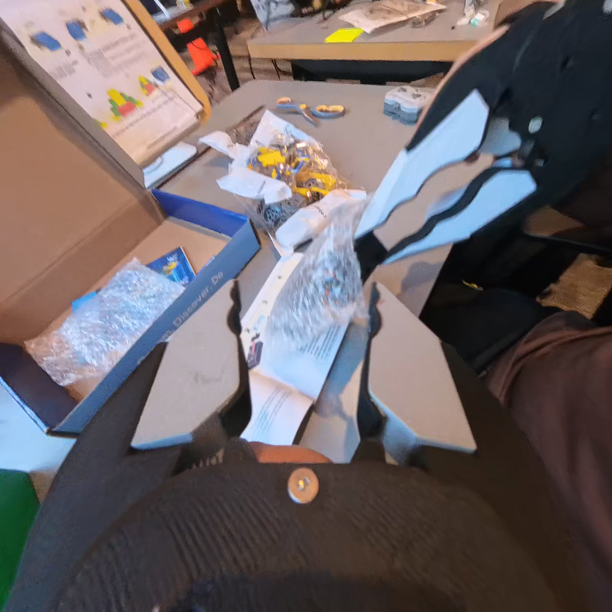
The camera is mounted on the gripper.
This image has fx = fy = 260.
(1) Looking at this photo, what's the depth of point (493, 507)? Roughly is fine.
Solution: Around 5 cm.
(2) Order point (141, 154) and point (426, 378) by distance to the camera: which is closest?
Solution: Closer: point (426, 378)
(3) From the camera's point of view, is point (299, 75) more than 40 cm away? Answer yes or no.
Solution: yes
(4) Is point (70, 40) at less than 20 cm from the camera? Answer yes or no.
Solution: no
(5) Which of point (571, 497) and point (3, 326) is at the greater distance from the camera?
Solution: That would be point (3, 326).
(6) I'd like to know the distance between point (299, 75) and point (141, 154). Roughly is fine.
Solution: Approximately 65 cm.
